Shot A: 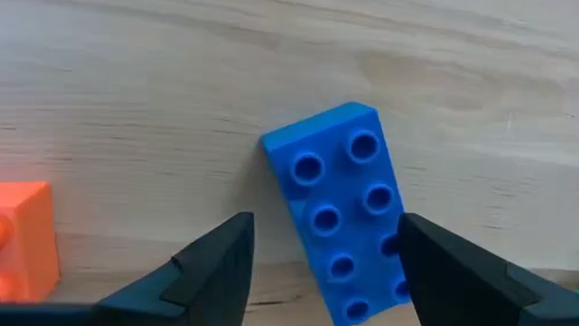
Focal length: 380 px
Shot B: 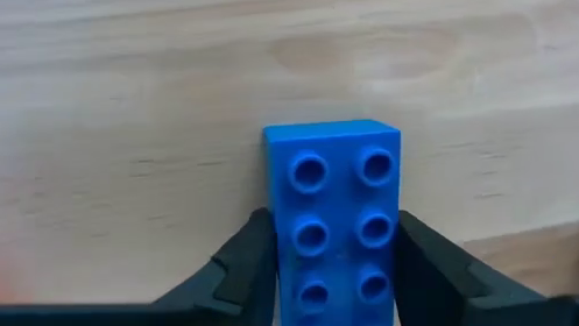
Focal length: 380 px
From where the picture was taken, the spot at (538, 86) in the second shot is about 11.8 cm away.
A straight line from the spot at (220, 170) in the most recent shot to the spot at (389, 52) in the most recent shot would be 5.8 cm long.
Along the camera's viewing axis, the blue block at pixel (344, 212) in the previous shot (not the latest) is 10.9 cm out.
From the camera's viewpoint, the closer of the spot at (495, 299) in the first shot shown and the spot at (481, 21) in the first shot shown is the spot at (495, 299) in the first shot shown.
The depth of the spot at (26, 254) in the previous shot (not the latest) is 9.9 cm.
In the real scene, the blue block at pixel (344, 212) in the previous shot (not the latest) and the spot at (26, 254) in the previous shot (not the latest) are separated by 8.6 cm, point to point.
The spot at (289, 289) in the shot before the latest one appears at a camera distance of 13.7 cm.
